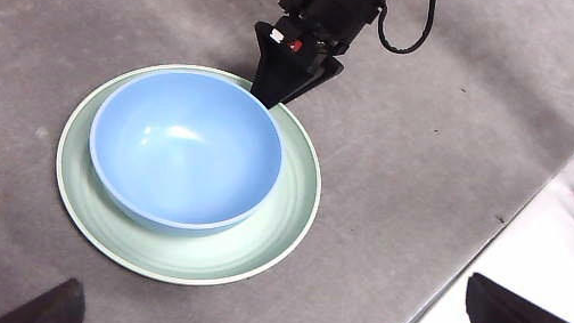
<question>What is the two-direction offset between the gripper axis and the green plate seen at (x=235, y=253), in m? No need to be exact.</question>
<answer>To line the gripper up with the green plate seen at (x=235, y=253) in its own frame, it should move 0.03 m to the left and 0.12 m down.</answer>
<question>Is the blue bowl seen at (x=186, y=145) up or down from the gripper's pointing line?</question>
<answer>In gripper coordinates, the vertical direction toward the blue bowl seen at (x=186, y=145) is down.</answer>
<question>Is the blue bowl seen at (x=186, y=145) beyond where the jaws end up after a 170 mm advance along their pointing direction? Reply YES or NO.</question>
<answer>YES</answer>
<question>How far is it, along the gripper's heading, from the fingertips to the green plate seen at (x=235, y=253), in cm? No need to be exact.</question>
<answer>The green plate seen at (x=235, y=253) is 23 cm ahead.</answer>
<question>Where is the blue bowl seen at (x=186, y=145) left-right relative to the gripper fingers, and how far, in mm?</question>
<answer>Close to 76 mm to the left.</answer>
